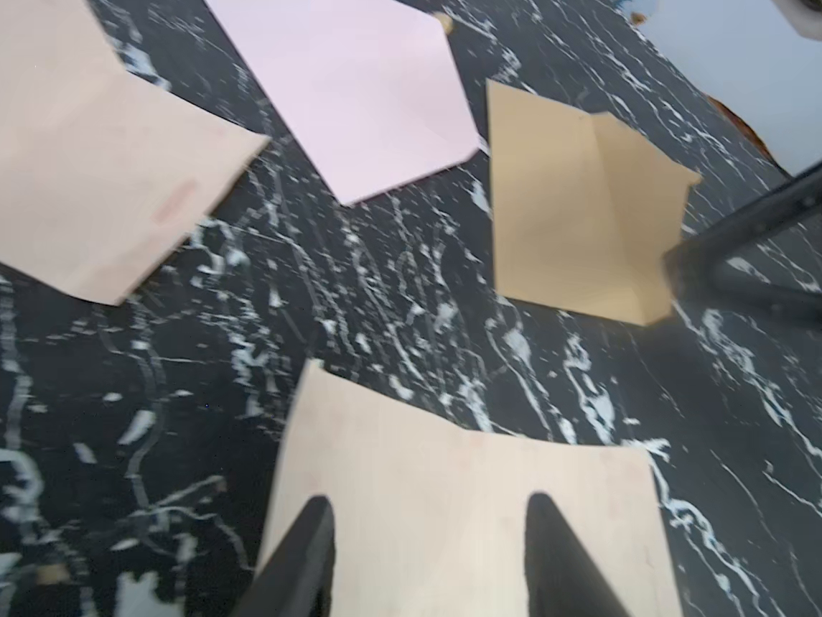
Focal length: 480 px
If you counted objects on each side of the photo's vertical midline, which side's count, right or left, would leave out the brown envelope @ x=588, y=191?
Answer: Left.
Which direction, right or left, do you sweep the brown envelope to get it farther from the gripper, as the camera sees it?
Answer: Right.
